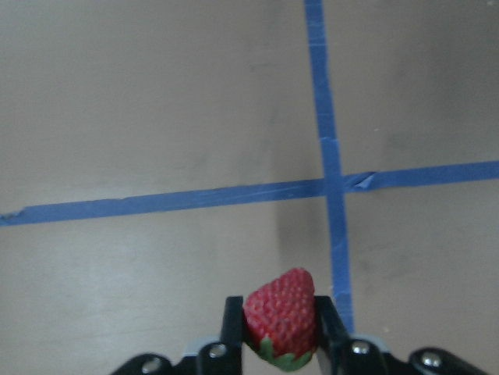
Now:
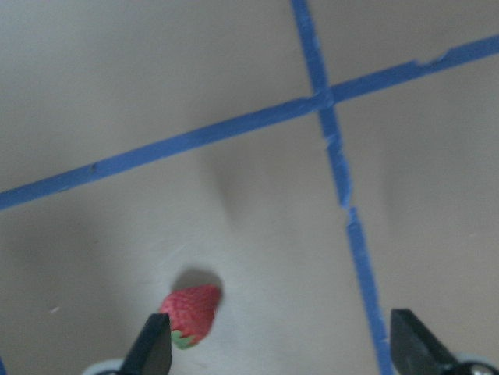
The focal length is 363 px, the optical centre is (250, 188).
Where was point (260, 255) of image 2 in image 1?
out of view
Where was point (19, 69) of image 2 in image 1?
out of view
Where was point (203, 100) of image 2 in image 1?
out of view
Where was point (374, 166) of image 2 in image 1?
out of view
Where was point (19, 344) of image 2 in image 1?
out of view
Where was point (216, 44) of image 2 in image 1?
out of view
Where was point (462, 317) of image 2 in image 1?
out of view
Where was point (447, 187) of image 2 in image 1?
[21, 335]
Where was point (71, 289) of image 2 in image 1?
out of view
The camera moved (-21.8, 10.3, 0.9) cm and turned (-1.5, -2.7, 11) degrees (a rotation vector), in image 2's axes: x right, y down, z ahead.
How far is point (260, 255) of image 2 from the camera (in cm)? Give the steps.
In image 1: out of view, so can't triangulate
Depth by eye ≈ 21.4 cm
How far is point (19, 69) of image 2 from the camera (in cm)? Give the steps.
In image 1: out of view, so can't triangulate
Depth by eye ≈ 20.7 cm
